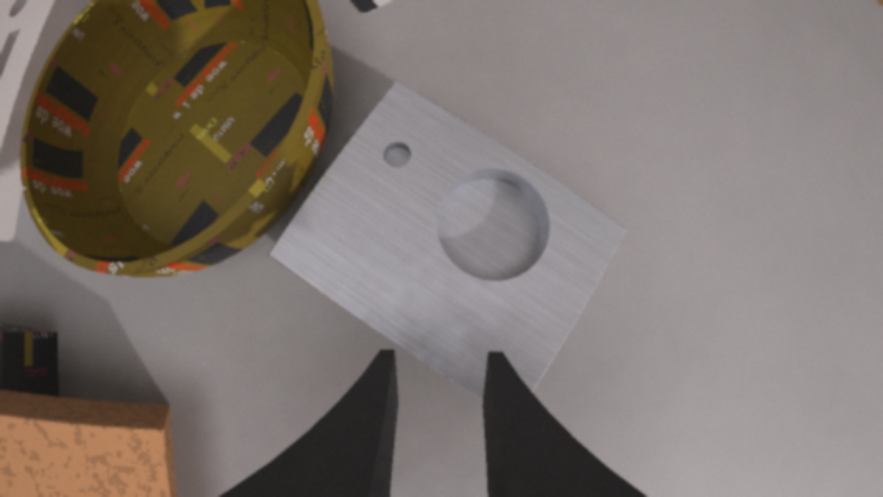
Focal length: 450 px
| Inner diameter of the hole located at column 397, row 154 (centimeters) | 0.8 |
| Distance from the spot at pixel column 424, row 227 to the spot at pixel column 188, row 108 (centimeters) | 12.8 |
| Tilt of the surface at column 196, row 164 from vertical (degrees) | 90 |
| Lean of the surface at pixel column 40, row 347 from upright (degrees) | 0 |
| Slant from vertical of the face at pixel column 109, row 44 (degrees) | 9 |
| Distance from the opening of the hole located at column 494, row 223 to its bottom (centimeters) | 1.1 |
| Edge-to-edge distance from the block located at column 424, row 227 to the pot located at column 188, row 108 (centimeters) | 0.6 |
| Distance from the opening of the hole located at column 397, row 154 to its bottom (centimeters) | 0.5 |
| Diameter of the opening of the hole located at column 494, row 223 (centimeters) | 3.5 |
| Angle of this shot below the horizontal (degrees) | 81 |
